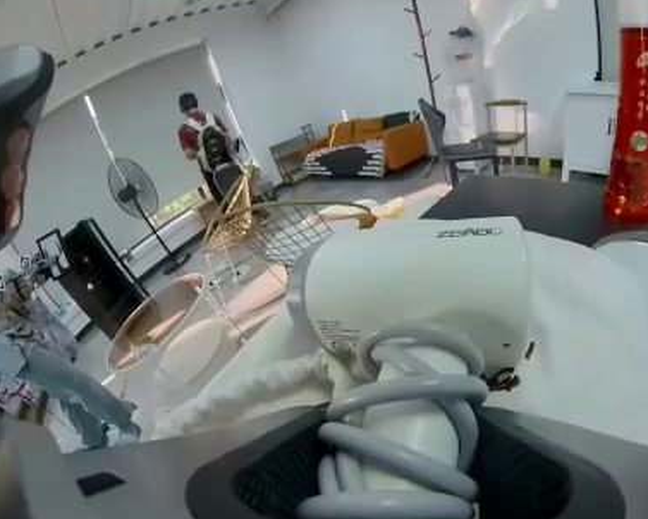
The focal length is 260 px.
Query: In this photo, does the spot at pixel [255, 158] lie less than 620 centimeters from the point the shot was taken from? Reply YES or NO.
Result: YES
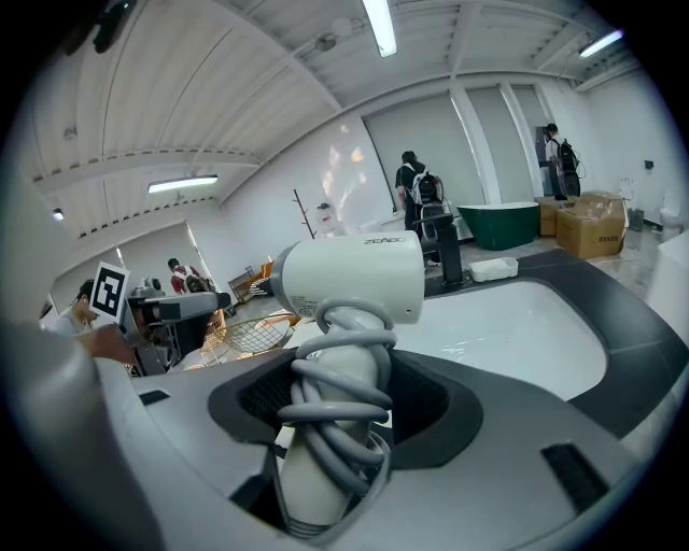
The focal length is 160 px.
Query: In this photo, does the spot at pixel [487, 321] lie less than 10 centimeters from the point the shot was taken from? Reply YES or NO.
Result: NO
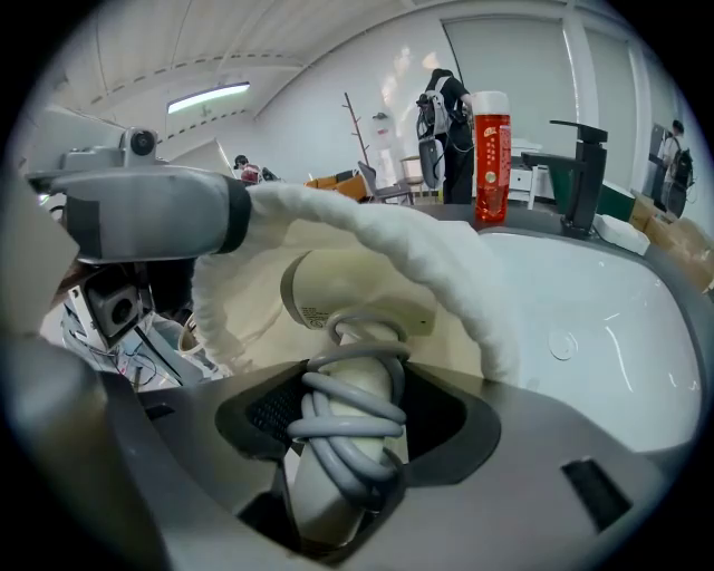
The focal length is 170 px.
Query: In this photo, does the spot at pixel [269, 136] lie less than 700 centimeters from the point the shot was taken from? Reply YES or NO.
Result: YES
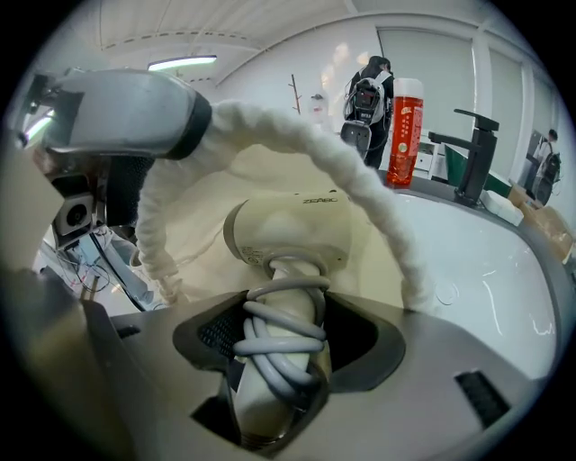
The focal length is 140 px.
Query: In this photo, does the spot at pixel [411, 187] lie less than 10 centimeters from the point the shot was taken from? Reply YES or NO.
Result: NO
